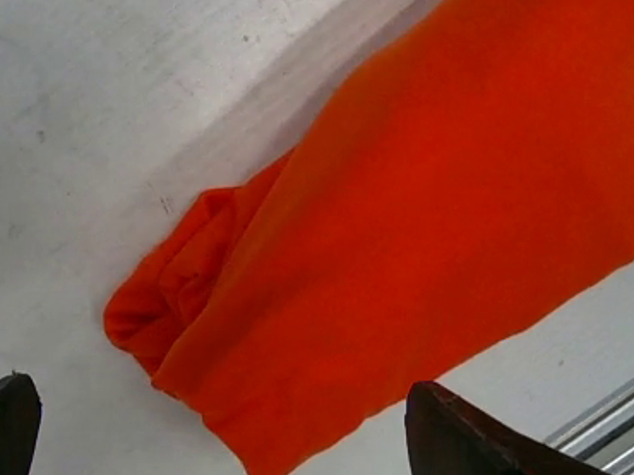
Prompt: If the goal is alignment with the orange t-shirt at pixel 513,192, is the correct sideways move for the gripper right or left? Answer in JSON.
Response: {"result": "right"}

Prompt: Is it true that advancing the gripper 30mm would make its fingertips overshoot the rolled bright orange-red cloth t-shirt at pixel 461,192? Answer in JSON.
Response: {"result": false}

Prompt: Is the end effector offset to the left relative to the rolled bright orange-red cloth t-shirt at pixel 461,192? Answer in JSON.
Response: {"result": true}

